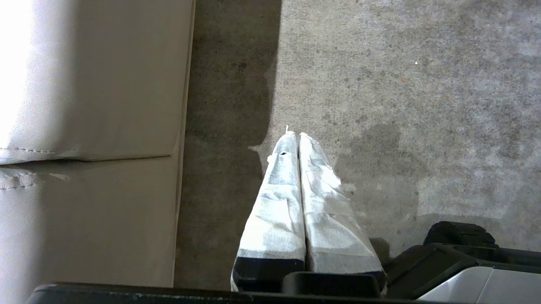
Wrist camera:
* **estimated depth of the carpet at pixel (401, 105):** 21.9 in.
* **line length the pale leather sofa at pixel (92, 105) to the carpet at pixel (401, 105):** 21.2 in.
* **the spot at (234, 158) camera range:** 22.4 in.
